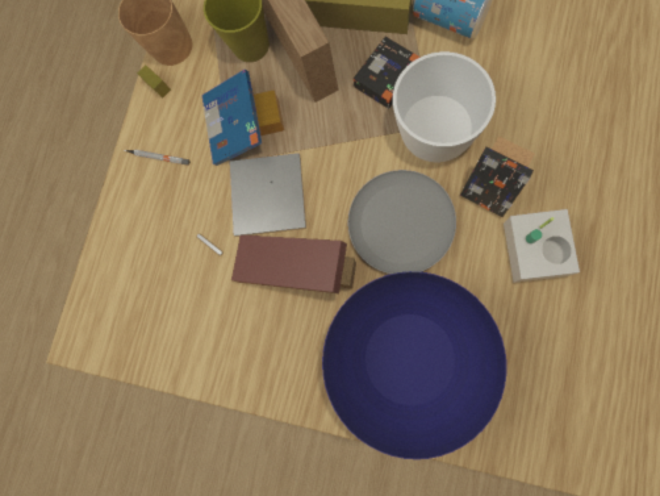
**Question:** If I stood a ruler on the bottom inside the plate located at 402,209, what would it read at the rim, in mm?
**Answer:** 14

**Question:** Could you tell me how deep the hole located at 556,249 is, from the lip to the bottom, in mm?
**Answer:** 30

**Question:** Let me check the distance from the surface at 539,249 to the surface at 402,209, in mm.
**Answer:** 208

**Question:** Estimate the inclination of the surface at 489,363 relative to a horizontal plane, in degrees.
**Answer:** 66

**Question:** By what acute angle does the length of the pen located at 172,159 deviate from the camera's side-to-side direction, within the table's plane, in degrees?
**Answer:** 13

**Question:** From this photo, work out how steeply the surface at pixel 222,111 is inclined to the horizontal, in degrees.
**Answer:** 26

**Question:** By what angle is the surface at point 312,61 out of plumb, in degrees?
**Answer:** 0

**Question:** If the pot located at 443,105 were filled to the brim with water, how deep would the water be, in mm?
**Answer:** 90

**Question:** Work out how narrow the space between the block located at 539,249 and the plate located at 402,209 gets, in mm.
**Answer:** 74

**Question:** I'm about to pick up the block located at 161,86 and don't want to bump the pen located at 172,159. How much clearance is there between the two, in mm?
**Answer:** 97

